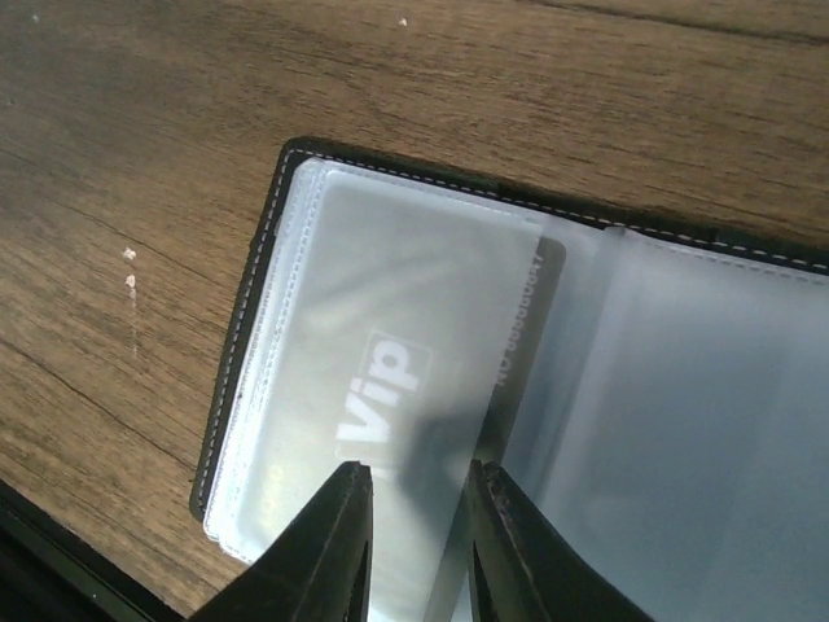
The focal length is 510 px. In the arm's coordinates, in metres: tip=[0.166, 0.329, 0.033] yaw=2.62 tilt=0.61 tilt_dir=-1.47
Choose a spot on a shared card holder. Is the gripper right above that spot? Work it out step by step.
Shared card holder: at (435, 318)
Spot straight below the gripper: (436, 480)
Offset right in the image ≈ 0.000 m
Offset up in the image ≈ 0.032 m
Image right, in the arm's axes = (cos(yaw), sin(yaw)) = (cos(2.62), sin(2.62)) = (-0.867, 0.498)
Image up, in the arm's axes = (-sin(yaw), cos(yaw)) = (-0.498, -0.867)
Move = offset right · image right + offset up · image up = 0.000 · (-0.867, 0.498) + 0.032 · (-0.498, -0.867) = (-0.016, -0.028) m
Goal = tip + move = (0.166, 0.329) + (-0.016, -0.028) = (0.150, 0.301) m
Length of the move = √((-0.016)² + (-0.028)²) = 0.032 m
Lined up (within 0.02 m)? 0.032 ≥ 0.02, so no
